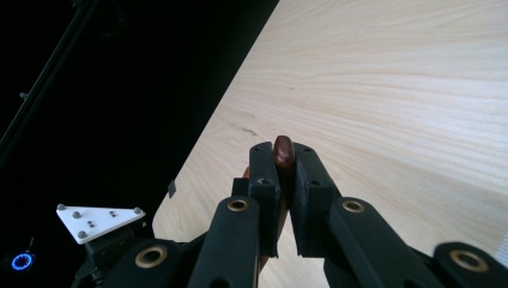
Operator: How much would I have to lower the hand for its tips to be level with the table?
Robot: about 127 millimeters
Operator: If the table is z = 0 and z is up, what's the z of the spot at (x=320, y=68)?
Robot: about 0 millimeters
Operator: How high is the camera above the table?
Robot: about 193 millimeters
